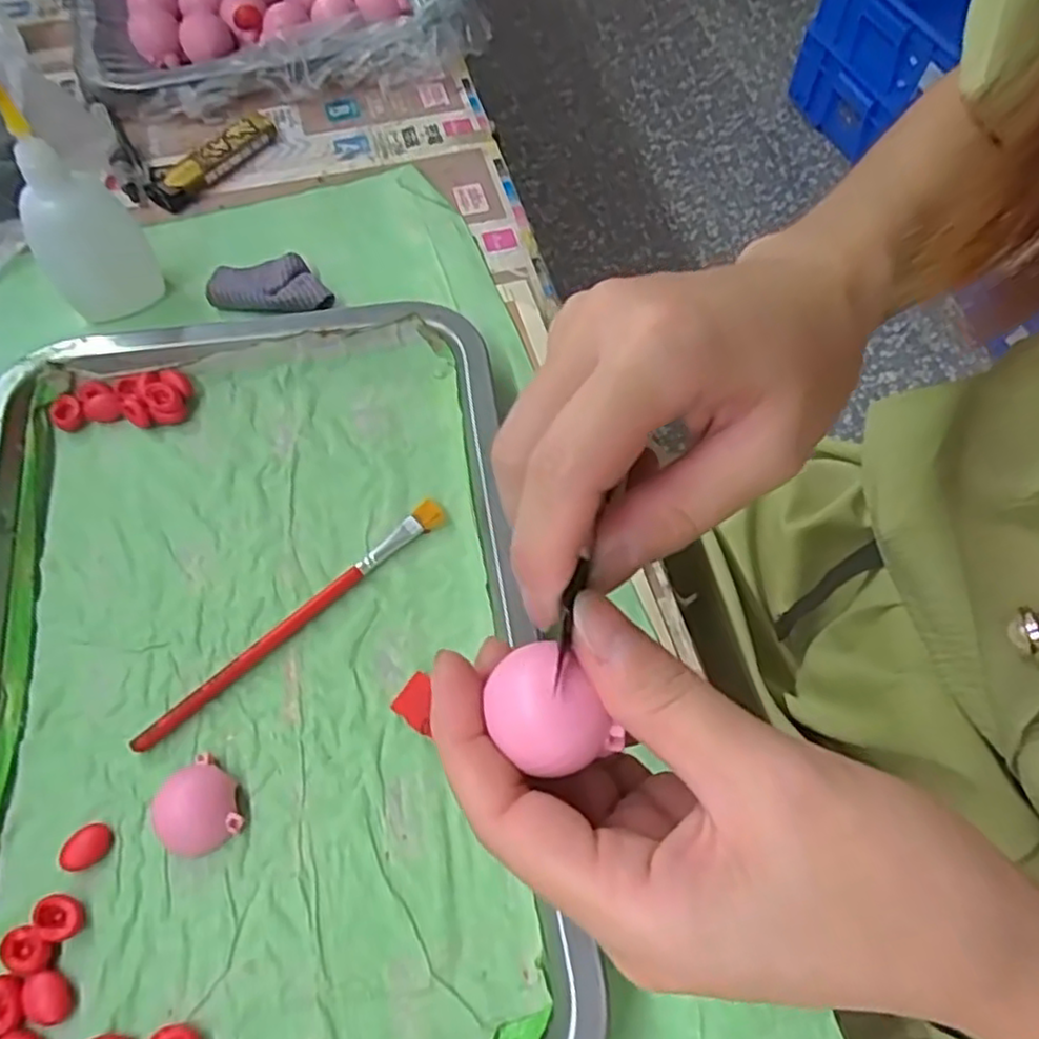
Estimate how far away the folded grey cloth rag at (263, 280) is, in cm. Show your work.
Opposite edges: (206, 297), (326, 286)
Actual size across the line of sight ≈ 5.9 cm
Apparent size = √((326 − 206)² + (297 − 286)²) = 121 px
Focal length ≈ 730 px
Distance from the camera = focal length × actual size ÷ apparent size = 730 × 5.9 ÷ 121 = 35.6 cm
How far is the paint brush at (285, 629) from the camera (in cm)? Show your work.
Opposite edges: (129, 747), (440, 505)
Actual size across the line of sight ≈ 15.2 cm
Apparent size = √((440 − 129)² + (747 − 505)²) = 394 px
Distance from the camera = focal length × actual size ÷ apparent size = 730 × 15.2 ÷ 394 = 28.2 cm
